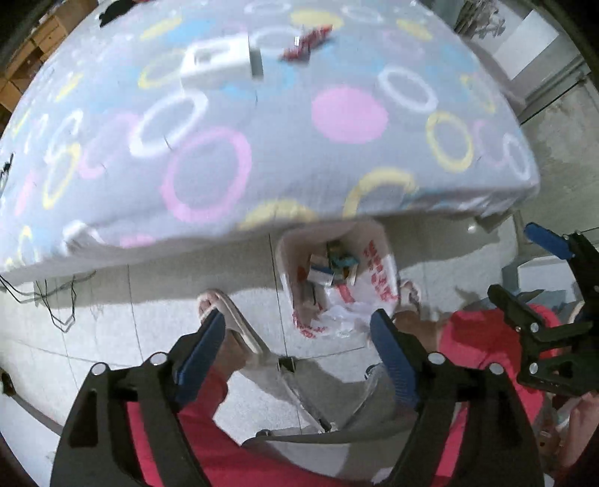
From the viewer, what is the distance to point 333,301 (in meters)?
0.623

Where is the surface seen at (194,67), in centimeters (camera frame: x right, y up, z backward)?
(-13.1, 23.5, -20.0)

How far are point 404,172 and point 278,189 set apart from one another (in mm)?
142

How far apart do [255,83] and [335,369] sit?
0.701 metres

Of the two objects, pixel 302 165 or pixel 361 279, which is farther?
pixel 361 279

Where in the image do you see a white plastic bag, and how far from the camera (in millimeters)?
(378, 269), 499 millimeters

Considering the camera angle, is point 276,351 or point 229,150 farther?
point 276,351

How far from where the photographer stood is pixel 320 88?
23.6cm

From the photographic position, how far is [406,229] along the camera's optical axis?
2.288 feet

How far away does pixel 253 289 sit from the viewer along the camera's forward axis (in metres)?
0.637

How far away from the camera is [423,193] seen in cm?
24.0

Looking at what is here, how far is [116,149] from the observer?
20.4 centimetres

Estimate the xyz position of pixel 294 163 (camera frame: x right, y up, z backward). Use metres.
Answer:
(-0.002, 0.088, -0.218)

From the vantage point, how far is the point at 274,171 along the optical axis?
0.707 ft

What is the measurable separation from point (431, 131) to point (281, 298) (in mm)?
544

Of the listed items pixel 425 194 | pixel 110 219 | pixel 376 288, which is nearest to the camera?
pixel 110 219

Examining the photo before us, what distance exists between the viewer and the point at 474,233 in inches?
28.65

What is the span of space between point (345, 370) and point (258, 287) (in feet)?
1.183
